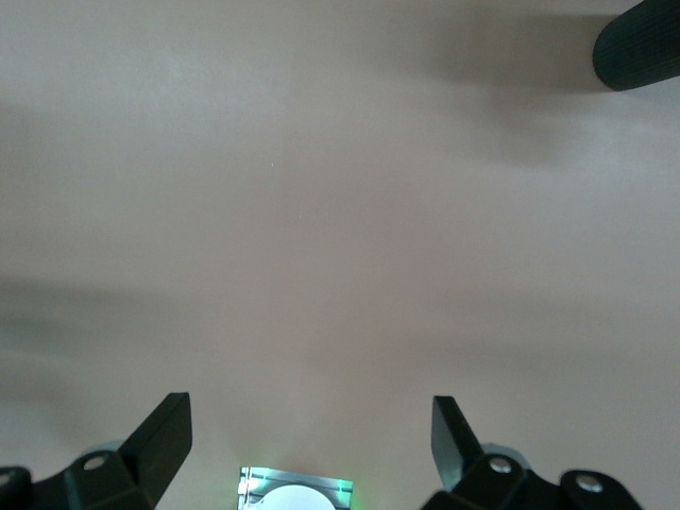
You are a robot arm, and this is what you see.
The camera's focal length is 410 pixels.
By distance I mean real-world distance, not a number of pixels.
pixel [574, 386] distance from pixel [592, 244] = 228 millimeters
nearer the camera, pixel [520, 197] or pixel [115, 443] = Pixel [520, 197]
greater camera distance (pixel [574, 386], pixel [452, 47]) = Pixel [574, 386]
pixel [495, 275] z-depth = 618 millimeters
pixel [592, 244] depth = 603 millimeters
pixel [540, 318] camera depth = 628 millimeters
straight-line distance pixel [540, 318] to pixel [520, 197] = 190 millimeters
true distance pixel [115, 443] to pixel [495, 275] = 696 millimeters
